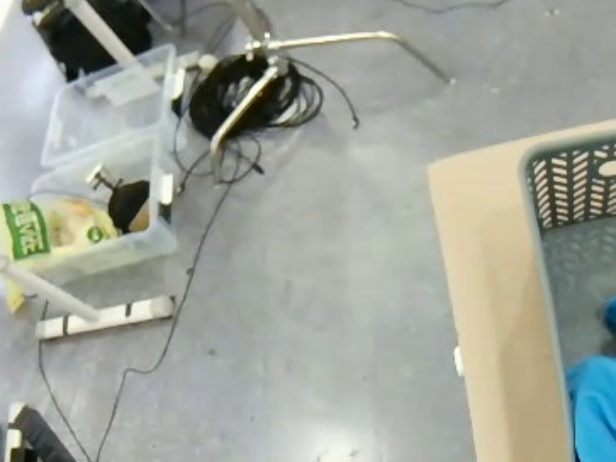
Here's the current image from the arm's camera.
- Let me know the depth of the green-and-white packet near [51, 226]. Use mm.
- 1852 millimetres
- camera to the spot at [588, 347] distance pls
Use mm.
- 479 millimetres
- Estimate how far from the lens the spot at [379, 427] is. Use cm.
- 136.7 centimetres
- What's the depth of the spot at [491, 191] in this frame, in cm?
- 58.0 centimetres
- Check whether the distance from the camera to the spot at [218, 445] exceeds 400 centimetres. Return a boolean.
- False
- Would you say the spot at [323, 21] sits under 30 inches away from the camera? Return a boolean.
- False
